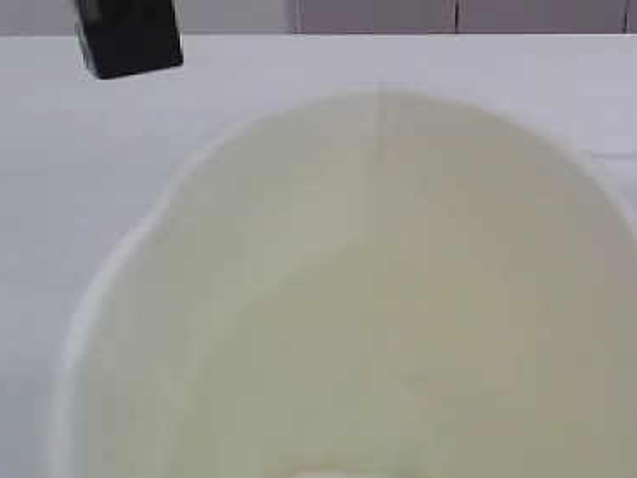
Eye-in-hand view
Prompt: how far away is point (101, 123) from point (608, 48)
Give it in metres. Roughly is fine. Just the number.
Response: 0.29

Prompt: Given point (68, 266) and point (608, 48), return the one closer to the camera.
Response: point (68, 266)

Prompt: Compute the depth of point (627, 77) in camera coordinates. Give it in metres. Roughly is fine. Just the number.
Response: 0.46

Prompt: Give me the depth of point (101, 123). Give it in metres. Roughly is fine. Just the number.
Response: 0.45

Prompt: I want to know how far point (595, 109) is from the camera. Give it in metres. Roughly is fine. Just the number.
Response: 0.42

